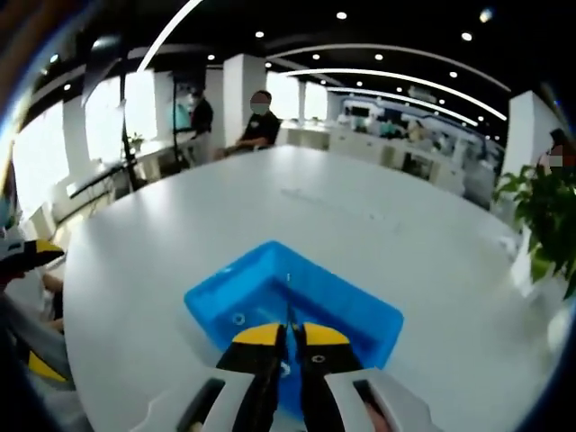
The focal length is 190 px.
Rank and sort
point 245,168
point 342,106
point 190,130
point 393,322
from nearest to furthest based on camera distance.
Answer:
point 393,322 < point 245,168 < point 190,130 < point 342,106

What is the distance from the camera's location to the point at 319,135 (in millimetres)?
3157

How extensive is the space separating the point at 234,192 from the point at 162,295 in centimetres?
33.1

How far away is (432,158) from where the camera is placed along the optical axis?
5.943ft

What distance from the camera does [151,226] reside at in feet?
1.112

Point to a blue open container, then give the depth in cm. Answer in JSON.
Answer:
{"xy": [297, 298], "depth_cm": 21.6}

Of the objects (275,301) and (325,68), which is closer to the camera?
(275,301)

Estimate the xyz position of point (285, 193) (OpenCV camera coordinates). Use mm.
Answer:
(-11, -92, 479)

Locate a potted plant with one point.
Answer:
(540, 216)

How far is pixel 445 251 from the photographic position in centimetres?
29.7

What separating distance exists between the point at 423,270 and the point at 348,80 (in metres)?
5.832

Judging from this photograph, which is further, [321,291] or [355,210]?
[355,210]

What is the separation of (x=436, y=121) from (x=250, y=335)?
5379 mm

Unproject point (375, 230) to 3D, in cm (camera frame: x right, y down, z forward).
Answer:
(16.9, 0.3, 35.2)

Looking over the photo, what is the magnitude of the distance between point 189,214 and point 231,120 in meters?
3.887

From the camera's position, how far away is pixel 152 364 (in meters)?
0.126

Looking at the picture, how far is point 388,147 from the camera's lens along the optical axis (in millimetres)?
2200

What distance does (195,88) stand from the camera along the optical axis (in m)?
1.180

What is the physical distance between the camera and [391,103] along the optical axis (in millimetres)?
3689

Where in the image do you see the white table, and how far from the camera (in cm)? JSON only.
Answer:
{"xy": [161, 225], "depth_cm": 34.3}
